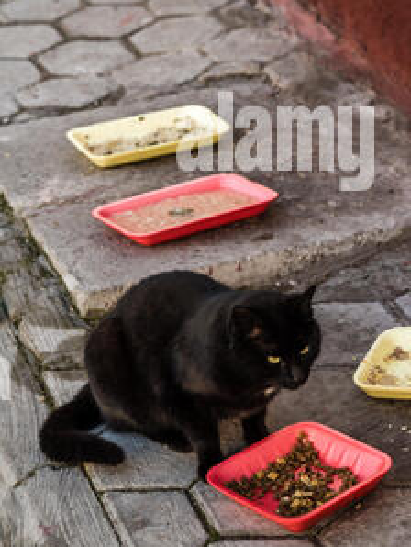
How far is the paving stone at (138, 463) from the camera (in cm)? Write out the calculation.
Edges: (86, 465), (194, 460)
True size ~ 29.1 cm
Size in the image = sqrt((194 - 86)**2 + (465 - 460)**2) = 108 px
Focal length ~ 1250 px
Distance from the camera = focal length * true size / size in the image = 1250 * 29.1 / 108 = 336.8 cm
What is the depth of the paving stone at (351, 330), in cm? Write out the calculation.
Edges: (318, 320), (395, 320)
True size ~ 24.4 cm
Size in the image = 395 - 318 = 77 px
Distance from the camera = focal length * true size / size in the image = 1250 * 24.4 / 77 = 396.1 cm
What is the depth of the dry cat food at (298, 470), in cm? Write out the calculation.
Edges: (225, 486), (356, 476)
True size ~ 33.6 cm
Size in the image = sqrt((356 - 225)**2 + (486 - 476)**2) = 131 px
Distance from the camera = focal length * true size / size in the image = 1250 * 33.6 / 131 = 320.6 cm
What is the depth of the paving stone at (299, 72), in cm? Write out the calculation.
Edges: (266, 75), (334, 75)
True size ~ 30.3 cm
Size in the image = 334 - 266 = 68 px
Distance from the camera = focal length * true size / size in the image = 1250 * 30.3 / 68 = 557.0 cm
